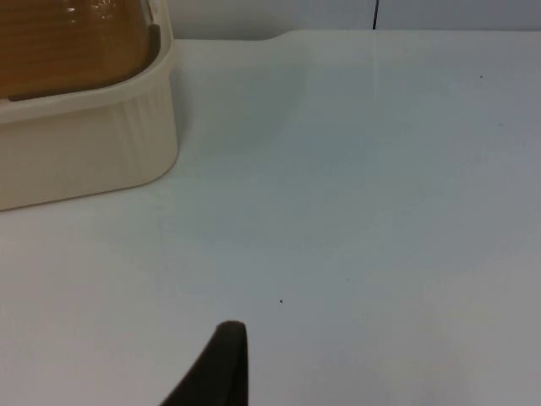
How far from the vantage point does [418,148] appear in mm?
560

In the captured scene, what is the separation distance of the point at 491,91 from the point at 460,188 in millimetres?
178

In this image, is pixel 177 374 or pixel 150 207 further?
pixel 150 207

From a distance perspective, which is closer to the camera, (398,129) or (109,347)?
(109,347)

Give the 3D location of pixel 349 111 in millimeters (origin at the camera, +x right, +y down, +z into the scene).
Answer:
(94, -125, 607)

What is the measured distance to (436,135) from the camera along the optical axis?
0.573 metres

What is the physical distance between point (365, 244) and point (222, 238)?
0.133 metres

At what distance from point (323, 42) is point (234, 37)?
0.132 meters

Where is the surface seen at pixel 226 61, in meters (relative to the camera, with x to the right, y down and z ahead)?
(-0.057, -0.207, 0.683)

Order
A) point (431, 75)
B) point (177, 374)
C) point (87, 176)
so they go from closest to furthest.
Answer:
point (177, 374) < point (87, 176) < point (431, 75)

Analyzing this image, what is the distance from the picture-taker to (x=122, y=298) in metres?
0.442

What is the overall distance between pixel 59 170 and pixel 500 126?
1.529 feet

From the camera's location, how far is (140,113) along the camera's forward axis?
18.19 inches

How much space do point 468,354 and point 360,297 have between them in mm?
93

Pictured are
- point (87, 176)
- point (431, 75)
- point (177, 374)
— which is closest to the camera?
point (177, 374)

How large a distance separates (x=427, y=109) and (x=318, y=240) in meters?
0.239

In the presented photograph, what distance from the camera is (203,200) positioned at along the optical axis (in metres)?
0.516

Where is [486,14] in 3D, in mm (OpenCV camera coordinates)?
(292, -274, 701)

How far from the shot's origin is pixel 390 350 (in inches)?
15.86

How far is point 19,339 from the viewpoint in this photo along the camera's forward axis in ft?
1.371

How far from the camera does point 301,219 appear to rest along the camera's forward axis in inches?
19.53

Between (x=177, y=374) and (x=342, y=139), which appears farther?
(x=342, y=139)

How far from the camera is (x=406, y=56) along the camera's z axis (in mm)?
680
